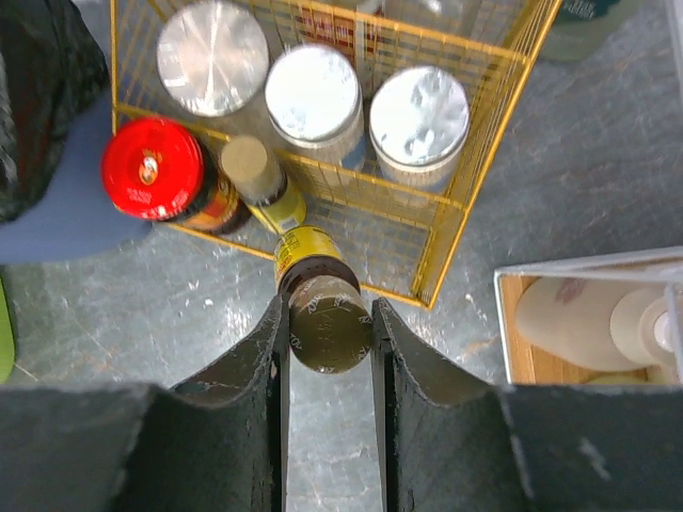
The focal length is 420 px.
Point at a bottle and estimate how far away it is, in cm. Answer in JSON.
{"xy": [605, 325], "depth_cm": 26.4}
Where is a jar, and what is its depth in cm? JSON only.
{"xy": [160, 176], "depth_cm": 26.1}
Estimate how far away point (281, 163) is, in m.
0.294
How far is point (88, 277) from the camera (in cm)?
44.8
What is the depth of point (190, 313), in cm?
43.9
